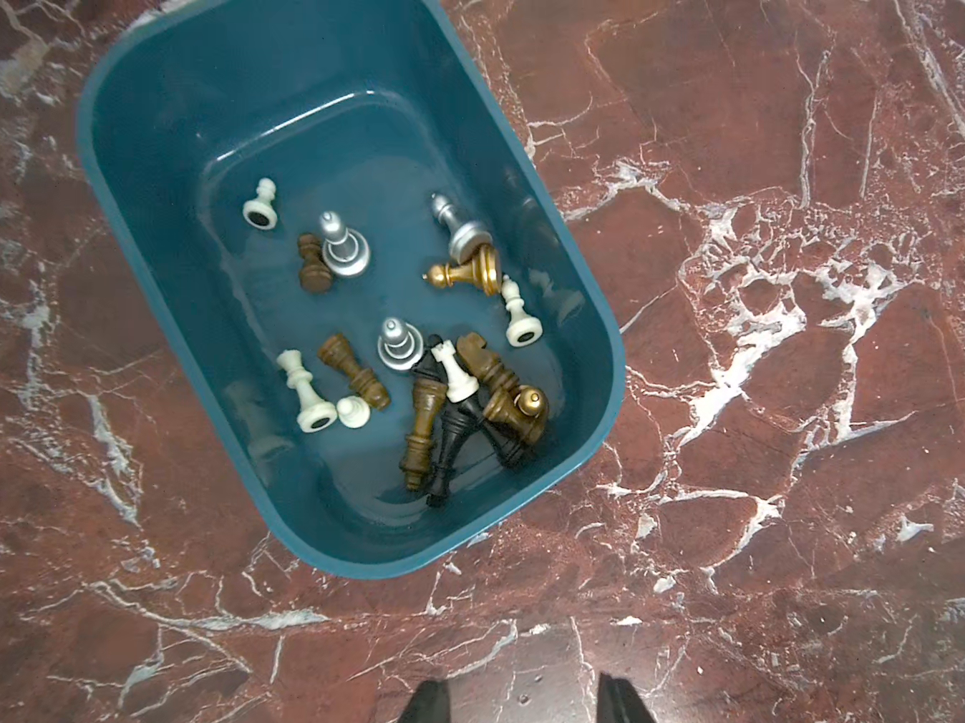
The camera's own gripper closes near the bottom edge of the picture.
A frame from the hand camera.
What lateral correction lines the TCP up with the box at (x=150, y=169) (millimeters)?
I'd say 175 millimeters to the left.
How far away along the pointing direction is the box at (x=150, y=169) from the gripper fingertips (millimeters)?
The box at (x=150, y=169): 192 millimeters.
